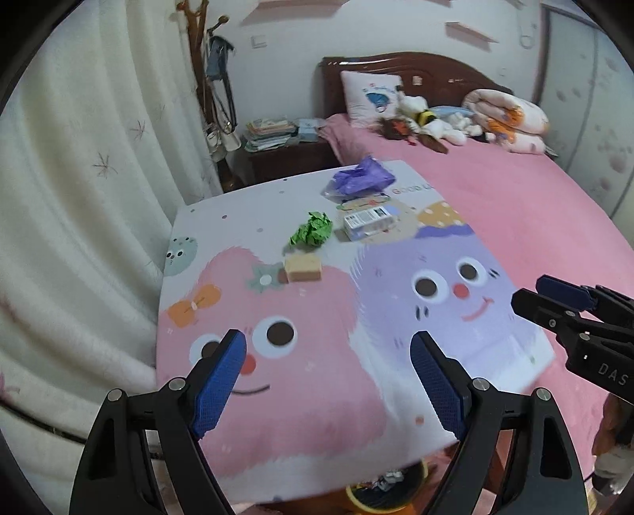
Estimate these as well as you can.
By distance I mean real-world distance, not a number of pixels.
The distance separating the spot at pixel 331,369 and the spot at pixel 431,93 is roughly 179.9 centimeters.
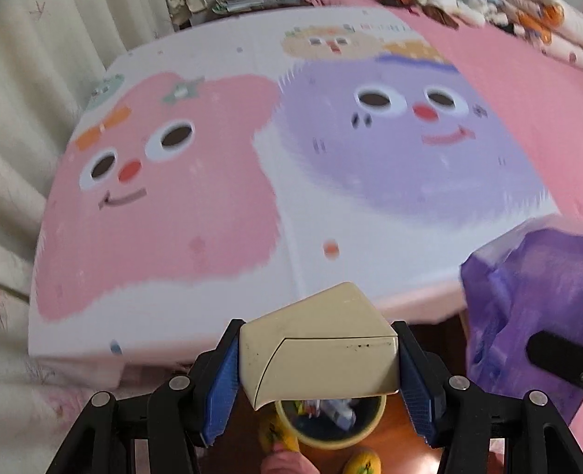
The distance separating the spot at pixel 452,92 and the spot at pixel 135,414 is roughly 48.6 centimeters.
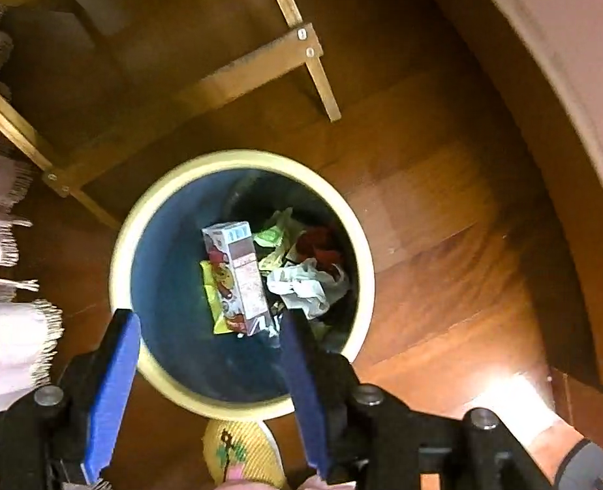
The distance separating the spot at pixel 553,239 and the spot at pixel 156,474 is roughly 75.0 centimeters.
